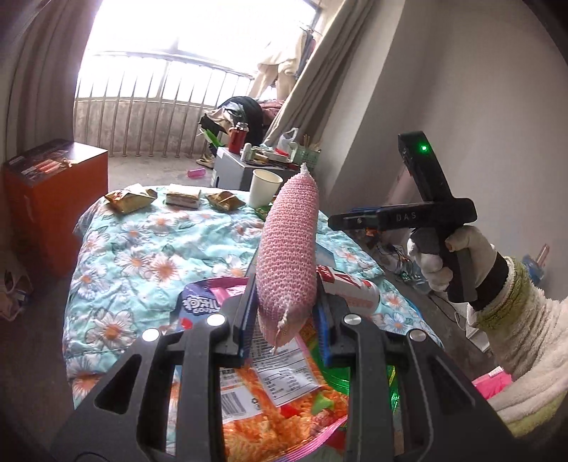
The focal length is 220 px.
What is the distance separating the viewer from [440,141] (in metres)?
1.34

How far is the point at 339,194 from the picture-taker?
5.253 feet

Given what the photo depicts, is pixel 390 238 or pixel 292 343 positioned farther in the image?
pixel 390 238

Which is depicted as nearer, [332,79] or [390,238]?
[332,79]

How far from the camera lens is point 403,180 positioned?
1458mm

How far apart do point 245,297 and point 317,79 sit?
1.62 m

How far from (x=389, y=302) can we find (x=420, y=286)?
130.1 centimetres

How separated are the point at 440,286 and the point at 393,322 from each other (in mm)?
166

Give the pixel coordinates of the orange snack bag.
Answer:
[270, 419]

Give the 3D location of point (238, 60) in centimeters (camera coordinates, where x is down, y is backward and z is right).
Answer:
(-186.2, -190.7, -53.4)

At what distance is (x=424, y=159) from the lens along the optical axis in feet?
0.62

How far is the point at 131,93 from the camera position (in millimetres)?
1354

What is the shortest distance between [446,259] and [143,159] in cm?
227.4

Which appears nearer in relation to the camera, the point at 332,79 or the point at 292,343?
the point at 292,343

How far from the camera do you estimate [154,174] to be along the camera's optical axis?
154.2cm

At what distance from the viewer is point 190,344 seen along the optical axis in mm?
61

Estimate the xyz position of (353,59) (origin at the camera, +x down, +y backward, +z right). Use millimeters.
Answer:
(-1221, -1206, 498)

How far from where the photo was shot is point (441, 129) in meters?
1.31
